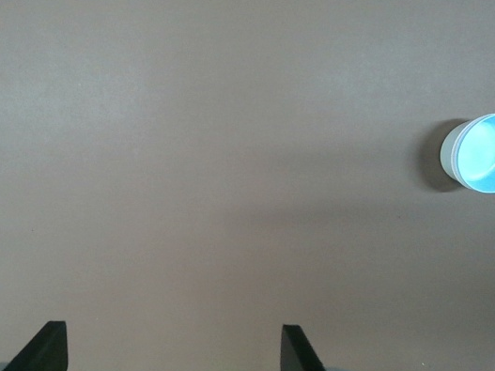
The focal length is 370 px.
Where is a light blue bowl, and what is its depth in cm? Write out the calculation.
Position in the image: (469, 147)
Edges: (467, 122), (467, 187)
Size in the image = 187 - 122 = 65 px
Real size ≈ 9.8 cm
Distance = focal length * real size / size in the image = 370 * 9.8 / 65 = 55.8 cm
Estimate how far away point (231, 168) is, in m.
0.598
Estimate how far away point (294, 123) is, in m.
0.584
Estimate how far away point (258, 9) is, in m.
0.548
